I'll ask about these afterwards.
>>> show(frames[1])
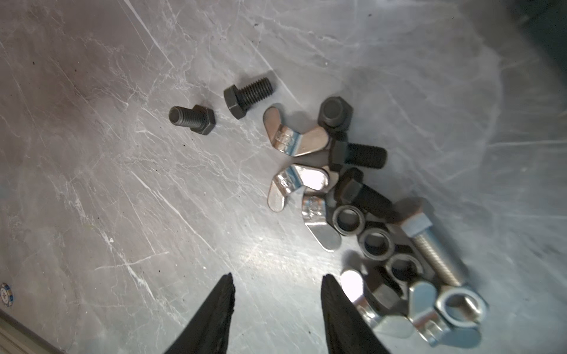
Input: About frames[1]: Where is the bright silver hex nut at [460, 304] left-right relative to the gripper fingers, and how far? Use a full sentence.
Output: Compared with the fingertips, the bright silver hex nut at [460, 304] sits off to the side by 112 millimetres right.
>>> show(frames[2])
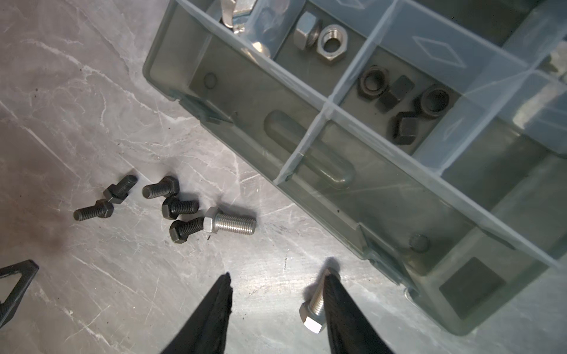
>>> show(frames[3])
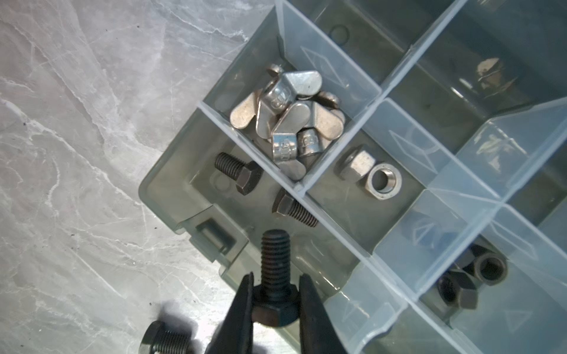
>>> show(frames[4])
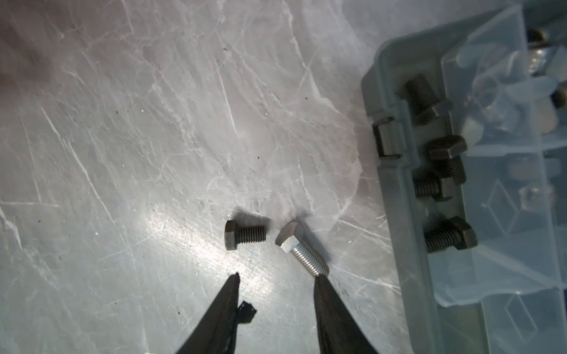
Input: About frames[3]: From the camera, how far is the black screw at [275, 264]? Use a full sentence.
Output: The black screw at [275, 264] lies at roughly 87 millimetres from the camera.
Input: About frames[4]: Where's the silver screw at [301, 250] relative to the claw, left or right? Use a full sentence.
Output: Aligning the TCP with the silver screw at [301, 250] requires a shift to the right.
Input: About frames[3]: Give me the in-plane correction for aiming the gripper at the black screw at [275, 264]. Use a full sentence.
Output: You point straight at the black screw at [275, 264] after moving 0 millimetres right and 15 millimetres up.
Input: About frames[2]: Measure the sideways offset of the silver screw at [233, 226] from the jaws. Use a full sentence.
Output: Taken left-right from the claw, the silver screw at [233, 226] is located 41 millimetres left.
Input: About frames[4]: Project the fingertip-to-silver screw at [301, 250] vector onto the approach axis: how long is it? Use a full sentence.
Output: The forward distance from the fingertips along the tool axis to the silver screw at [301, 250] is 56 millimetres.
